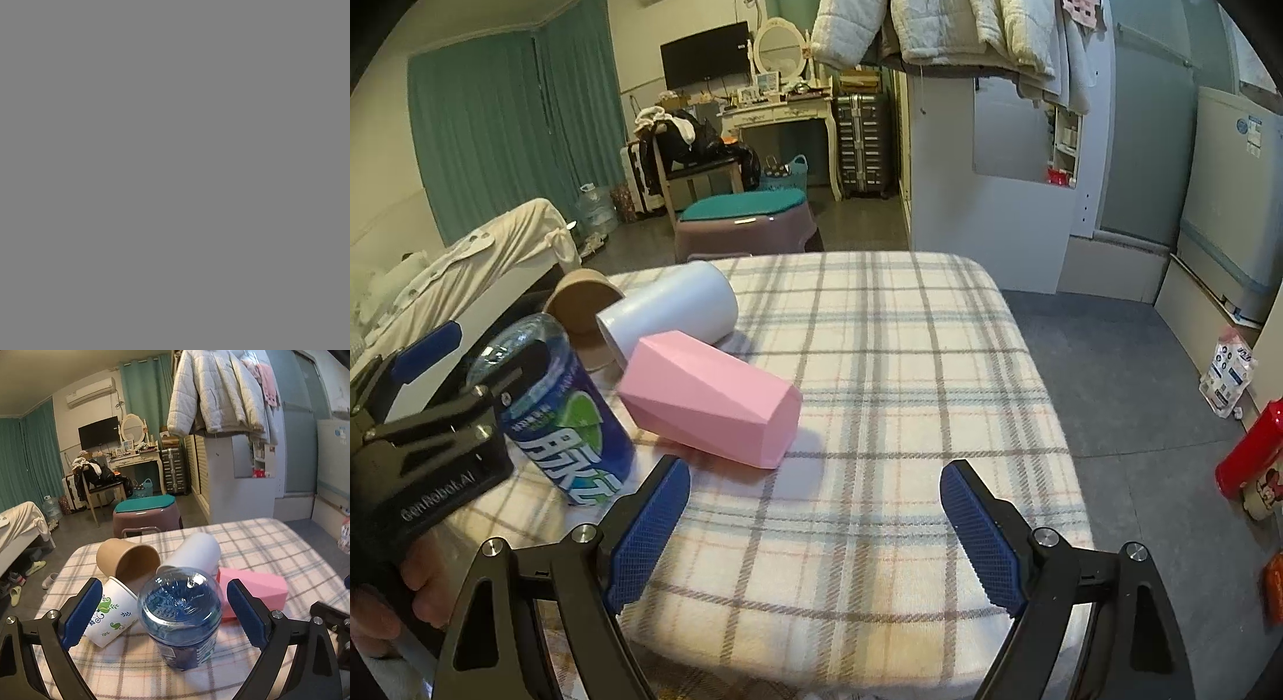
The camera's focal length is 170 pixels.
(1) What margin of depth does the plaid tablecloth located at (264, 544) have over the white cup located at (192, 552) (cm)? Just the number.
Solution: 9.5
(2) How much distance separates the camera from the floral paper cup located at (111, 614) (cm)? Just the number.
Solution: 16.1
(3) How distant is the floral paper cup located at (111, 614) from the stool located at (146, 514) (cm)? Just the number.
Solution: 58.6
(4) Find how much deeper the stool located at (146, 514) is than the brown paper cup located at (128, 562) in this image. Measure in cm. Just the number.
Solution: 41.2
(5) depth of the spot at pixel (235, 601)
Measure in cm. Just the number.
Solution: 9.0
(6) Along the viewing direction, how far away is the spot at pixel (186, 435) (cm)? Just the number.
Solution: 85.4
(7) The white cup located at (192, 552) to the brown paper cup located at (128, 562), how far (cm)? Just the number.
Solution: 14.6
